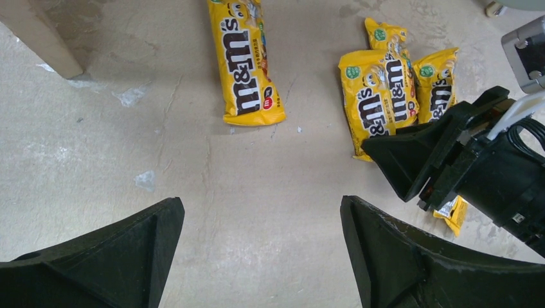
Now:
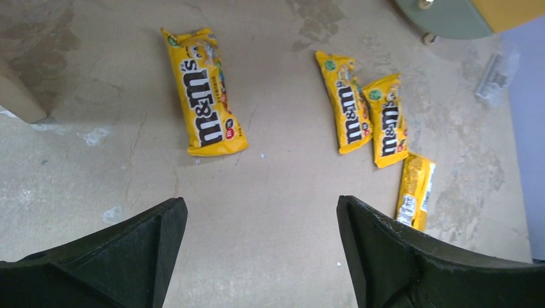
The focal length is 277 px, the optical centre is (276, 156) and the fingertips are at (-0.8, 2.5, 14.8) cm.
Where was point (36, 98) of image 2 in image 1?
[72, 52]
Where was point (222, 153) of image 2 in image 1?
[258, 124]
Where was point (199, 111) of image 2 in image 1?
[238, 76]
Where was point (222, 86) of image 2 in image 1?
[263, 50]
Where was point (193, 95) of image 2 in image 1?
[232, 58]
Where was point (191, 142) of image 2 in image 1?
[227, 110]
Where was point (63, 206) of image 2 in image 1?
[97, 167]
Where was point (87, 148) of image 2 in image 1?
[122, 109]
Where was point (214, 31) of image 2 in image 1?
out of view
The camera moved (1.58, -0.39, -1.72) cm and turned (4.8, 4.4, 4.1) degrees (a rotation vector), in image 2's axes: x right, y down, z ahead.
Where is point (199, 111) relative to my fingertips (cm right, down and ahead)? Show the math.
Match in image 1: (238, 76)
Lens distortion: small
Corrected for the turn = (238, 76) rotated by (-4.8, -4.4, -4.1) degrees = (212, 103)
Shift in x = 212 - 199 = 13 px
Pixels from centre = 212 - 276 = -64 px
Depth = (focal length * move right - pixels from centre * move ahead) / shift = (277 * 1.58 - (-64) * (-1.72)) / 13 = (437.66 - 110.08) / 13 = 327.58 / 13 = 25.2 cm
Right of the camera = (x - centre x) * depth / focal length = (199 - 276) * 25.2 / 277 = -7.0 cm
Down from the camera = (y - centre y) * depth / focal length = (111 - 156) * 25.2 / 277 = -4.1 cm
Offset = (right, down, depth) - fingertips = (-7.0, -4.1, 25.2) - (-0.8, 2.5, 14.8) = (-6.2, -6.6, 10.4) cm
Between the fingers? no
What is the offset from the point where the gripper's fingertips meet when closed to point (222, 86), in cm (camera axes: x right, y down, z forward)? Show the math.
Match in image 1: (263, 50)
Lens distortion: small
Corrected for the turn = (263, 50) rotated by (-4.8, -4.4, -4.1) degrees = (236, 77)
Shift in x = 236 - 222 = 14 px
Pixels from centre = 236 - 276 = -40 px
Depth = (focal length * move right - pixels from centre * move ahead) / shift = (277 * 1.58 - (-40) * (-1.72)) / 14 = (437.66 - 68.8) / 14 = 368.86 / 14 = 26.3 cm
Right of the camera = (x - centre x) * depth / focal length = (222 - 276) * 26.3 / 277 = -5.1 cm
Down from the camera = (y - centre y) * depth / focal length = (86 - 156) * 26.3 / 277 = -6.6 cm
Offset = (right, down, depth) - fingertips = (-5.1, -6.6, 26.3) - (-0.8, 2.5, 14.8) = (-4.3, -9.1, 11.5) cm
Between the fingers? no
